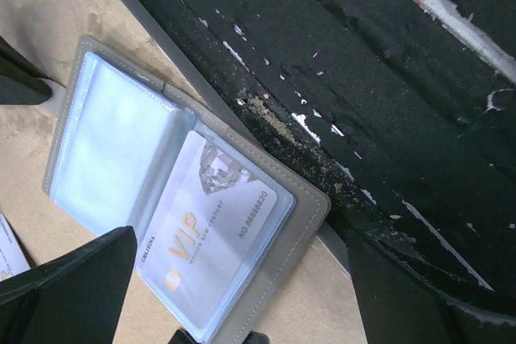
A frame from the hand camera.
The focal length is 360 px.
Query: Lateral offset, tool tip to the grey card holder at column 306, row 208? (Unit: centimetres)
Result: right: 2.7 centimeters
Query: How far must the jaws travel forward to reach the level of the grey card holder? (Unit: centimetres)
Result: about 0.6 centimeters
